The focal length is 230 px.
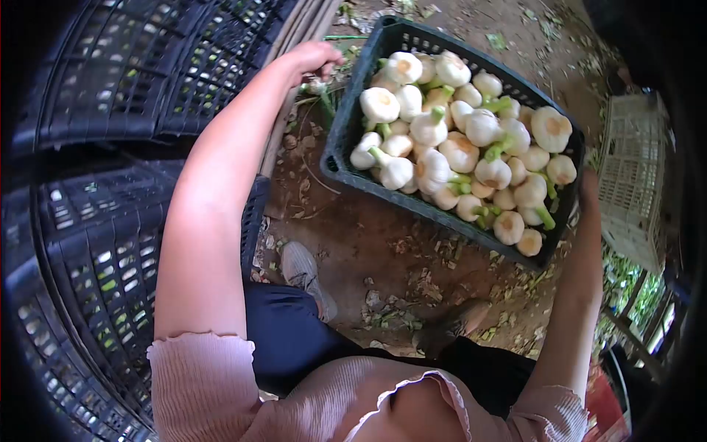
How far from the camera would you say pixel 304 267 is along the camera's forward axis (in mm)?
566

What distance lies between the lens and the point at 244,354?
0.133m

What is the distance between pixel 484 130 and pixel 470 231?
15.0 cm

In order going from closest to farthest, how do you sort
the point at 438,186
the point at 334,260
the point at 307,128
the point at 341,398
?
the point at 341,398 < the point at 438,186 < the point at 307,128 < the point at 334,260

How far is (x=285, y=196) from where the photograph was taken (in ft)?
1.742

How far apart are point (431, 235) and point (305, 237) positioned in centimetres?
32.1

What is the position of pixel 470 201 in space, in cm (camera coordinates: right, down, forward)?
(19.9, -4.6, 33.9)

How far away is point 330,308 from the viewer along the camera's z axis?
1.970 feet

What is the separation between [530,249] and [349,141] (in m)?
0.358

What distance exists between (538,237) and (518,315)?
446 millimetres

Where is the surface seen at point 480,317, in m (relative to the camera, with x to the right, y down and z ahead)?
(0.369, 0.250, 0.536)

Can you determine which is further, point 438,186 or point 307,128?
point 307,128

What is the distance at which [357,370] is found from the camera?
0.750 ft

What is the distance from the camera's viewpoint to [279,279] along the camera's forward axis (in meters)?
0.659

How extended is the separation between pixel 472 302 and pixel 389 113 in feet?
1.819

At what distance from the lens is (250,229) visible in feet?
1.561

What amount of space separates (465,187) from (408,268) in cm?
31.8

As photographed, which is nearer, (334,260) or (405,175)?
(405,175)

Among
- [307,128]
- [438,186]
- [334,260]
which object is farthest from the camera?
[334,260]

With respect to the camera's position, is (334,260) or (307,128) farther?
(334,260)

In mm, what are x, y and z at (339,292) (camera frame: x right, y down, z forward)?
(-31, 179, 623)

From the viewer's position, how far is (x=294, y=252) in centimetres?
57.5

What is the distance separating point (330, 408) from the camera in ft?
0.506
